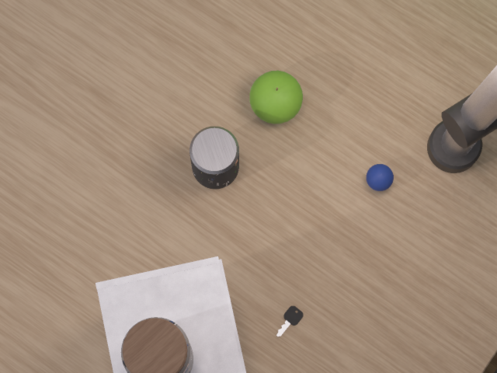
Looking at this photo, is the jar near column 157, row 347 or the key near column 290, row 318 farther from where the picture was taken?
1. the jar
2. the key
2
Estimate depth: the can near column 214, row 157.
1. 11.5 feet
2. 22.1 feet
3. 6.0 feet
3
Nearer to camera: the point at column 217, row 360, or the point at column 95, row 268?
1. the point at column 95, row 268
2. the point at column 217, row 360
2
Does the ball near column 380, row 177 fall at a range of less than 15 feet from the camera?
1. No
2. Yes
2
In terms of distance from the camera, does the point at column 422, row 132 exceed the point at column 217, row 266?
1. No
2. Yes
2
